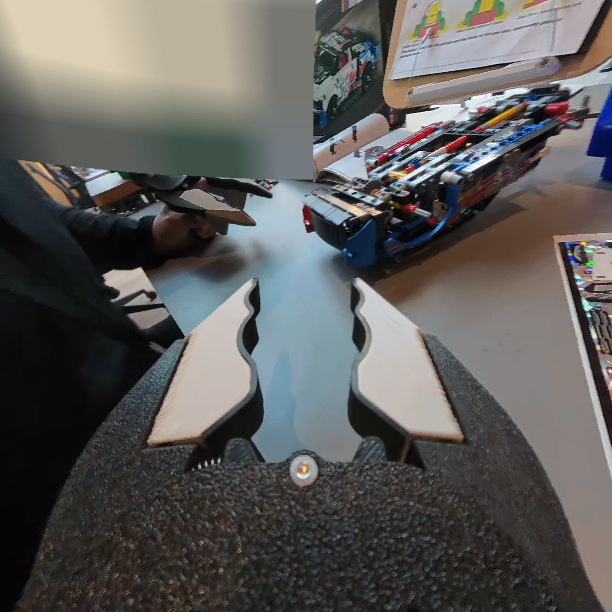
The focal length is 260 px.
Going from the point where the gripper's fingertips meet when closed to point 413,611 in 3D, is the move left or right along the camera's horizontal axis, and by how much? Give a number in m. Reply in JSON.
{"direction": "right", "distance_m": 0.016}

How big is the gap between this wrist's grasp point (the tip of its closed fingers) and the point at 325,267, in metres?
0.131

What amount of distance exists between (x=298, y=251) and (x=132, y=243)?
0.865ft

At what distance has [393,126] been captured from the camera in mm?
628

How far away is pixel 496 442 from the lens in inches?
2.39

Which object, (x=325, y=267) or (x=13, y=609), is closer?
(x=13, y=609)

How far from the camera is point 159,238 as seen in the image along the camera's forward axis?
391 millimetres

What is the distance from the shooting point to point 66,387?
163mm

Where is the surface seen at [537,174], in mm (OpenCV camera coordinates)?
(263, -149, 291)

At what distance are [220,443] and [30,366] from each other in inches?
6.45

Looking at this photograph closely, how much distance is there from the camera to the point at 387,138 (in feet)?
1.609

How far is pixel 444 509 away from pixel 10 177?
1.107 feet

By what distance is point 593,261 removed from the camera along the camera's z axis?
18.4 cm

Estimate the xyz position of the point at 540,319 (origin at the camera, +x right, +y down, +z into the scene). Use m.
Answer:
(0.150, 0.008, 0.164)

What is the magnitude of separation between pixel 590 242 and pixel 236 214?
34.3cm

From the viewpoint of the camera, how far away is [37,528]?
15.2 cm

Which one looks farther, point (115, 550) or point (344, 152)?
point (344, 152)

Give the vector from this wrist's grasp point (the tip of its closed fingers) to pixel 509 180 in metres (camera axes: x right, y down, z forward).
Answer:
(0.180, -0.097, 0.073)

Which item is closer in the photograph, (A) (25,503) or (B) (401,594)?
(B) (401,594)

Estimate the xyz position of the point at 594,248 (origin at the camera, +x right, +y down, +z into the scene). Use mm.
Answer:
(216, -43, 192)

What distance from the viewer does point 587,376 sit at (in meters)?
0.134

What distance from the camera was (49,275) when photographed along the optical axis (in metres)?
0.188

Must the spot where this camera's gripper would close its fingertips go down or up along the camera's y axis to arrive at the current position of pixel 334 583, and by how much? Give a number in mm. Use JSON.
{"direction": "down", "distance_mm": 56}

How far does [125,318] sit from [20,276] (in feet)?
0.303

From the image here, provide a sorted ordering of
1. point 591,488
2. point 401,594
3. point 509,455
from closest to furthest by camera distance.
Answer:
point 401,594, point 509,455, point 591,488

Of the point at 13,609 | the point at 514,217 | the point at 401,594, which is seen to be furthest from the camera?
the point at 514,217

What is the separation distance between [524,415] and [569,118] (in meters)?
0.257
